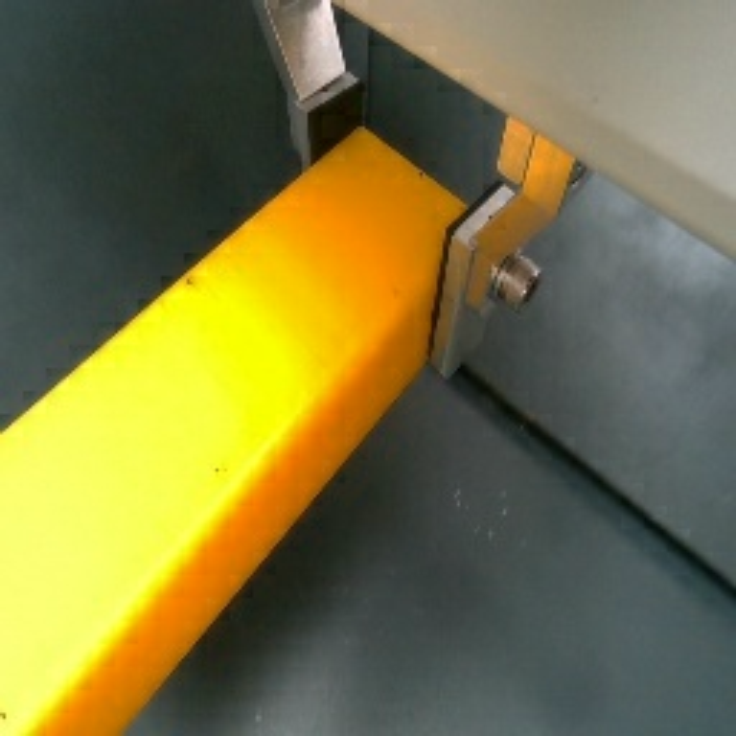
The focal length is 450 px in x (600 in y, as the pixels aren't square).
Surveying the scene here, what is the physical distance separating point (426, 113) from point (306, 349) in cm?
21.6

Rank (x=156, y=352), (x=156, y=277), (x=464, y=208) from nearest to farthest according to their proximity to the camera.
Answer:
(x=156, y=352), (x=464, y=208), (x=156, y=277)

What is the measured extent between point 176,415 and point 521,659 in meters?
0.183

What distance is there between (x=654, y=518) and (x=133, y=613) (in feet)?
0.791

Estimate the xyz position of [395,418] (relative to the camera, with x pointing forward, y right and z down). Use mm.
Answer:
(261, 21, 20)

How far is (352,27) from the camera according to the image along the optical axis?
28.4 centimetres

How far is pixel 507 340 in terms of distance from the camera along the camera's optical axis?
0.257 metres

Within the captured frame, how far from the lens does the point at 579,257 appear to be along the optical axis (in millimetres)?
240

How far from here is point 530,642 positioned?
20.8 cm

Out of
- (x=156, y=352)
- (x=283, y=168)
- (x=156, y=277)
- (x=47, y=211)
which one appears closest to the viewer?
(x=156, y=352)

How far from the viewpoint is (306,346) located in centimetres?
10.2

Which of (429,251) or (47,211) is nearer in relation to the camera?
(429,251)

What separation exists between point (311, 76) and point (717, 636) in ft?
0.842

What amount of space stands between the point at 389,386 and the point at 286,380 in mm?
31

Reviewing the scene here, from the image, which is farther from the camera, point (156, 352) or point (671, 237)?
point (671, 237)

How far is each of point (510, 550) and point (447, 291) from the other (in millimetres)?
154

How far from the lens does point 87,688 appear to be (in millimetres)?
78

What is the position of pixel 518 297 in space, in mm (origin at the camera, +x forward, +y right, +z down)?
(103, 37, -13)

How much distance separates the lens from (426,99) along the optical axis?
10.85 inches

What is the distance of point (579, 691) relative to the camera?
0.654 feet

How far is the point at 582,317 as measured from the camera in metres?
0.240

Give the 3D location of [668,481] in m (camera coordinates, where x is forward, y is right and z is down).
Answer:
(0.223, 0.155, 0.042)

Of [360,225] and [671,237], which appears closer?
[360,225]
